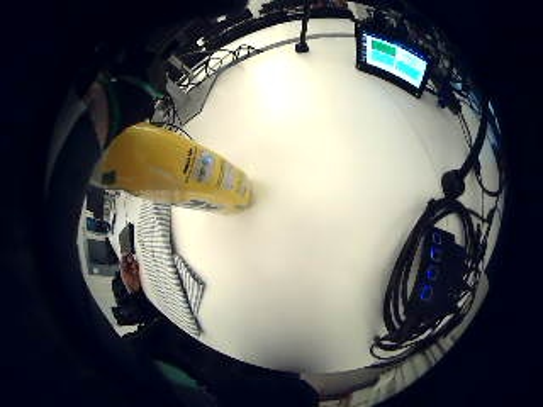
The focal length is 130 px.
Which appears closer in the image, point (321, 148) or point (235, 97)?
point (321, 148)

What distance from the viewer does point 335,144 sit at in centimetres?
13.0

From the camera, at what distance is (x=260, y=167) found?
0.156m

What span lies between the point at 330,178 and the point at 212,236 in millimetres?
164

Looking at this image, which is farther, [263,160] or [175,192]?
[263,160]

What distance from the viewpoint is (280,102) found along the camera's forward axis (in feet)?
0.552

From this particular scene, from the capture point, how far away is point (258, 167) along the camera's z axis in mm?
157

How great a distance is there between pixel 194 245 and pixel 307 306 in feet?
0.590

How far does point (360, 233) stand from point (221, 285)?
0.181 m

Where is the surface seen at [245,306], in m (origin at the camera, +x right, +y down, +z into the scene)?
(-0.038, 0.139, 0.126)

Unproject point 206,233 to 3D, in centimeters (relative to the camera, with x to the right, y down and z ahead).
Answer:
(-10.1, 5.4, 16.8)

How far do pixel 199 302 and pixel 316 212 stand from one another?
0.740ft

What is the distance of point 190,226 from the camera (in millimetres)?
183

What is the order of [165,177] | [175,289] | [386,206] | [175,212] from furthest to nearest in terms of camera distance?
[175,212] → [175,289] → [386,206] → [165,177]

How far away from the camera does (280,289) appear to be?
0.118 metres

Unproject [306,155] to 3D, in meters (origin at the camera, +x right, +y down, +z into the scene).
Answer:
(0.035, -0.046, 0.139)

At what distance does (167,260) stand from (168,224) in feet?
0.225

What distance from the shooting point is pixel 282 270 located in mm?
122

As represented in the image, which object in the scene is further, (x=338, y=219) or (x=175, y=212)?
(x=175, y=212)

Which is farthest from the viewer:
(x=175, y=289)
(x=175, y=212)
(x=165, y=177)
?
(x=175, y=212)

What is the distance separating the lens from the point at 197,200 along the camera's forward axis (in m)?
0.091

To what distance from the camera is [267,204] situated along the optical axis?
14.3cm

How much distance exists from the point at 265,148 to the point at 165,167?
0.413ft
